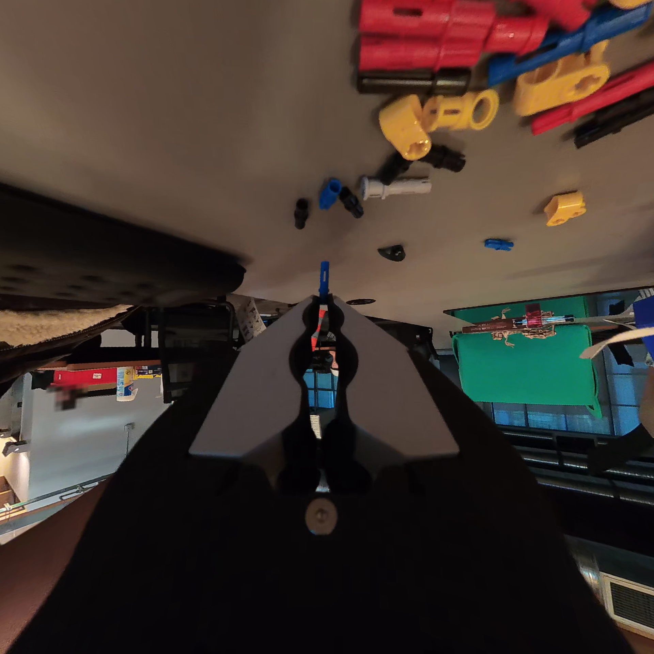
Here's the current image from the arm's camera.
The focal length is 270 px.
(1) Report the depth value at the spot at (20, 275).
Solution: Approximately 11.6 cm
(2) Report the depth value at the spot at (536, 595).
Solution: Approximately 4.1 cm
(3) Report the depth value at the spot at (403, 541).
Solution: Approximately 4.6 cm
